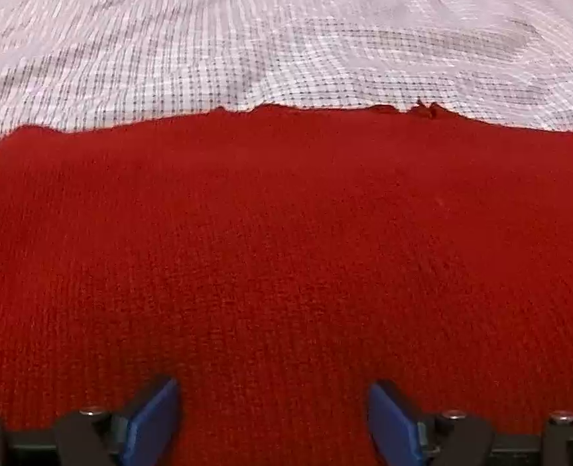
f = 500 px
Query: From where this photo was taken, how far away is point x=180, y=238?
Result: 7.4 in.
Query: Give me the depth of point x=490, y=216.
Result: 8.0 in.
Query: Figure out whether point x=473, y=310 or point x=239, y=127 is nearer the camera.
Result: Point x=473, y=310.
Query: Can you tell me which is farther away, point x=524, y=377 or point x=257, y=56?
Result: Point x=257, y=56.
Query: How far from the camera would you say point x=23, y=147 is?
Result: 9.7 in.
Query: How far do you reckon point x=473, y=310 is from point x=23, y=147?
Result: 9.4 in.
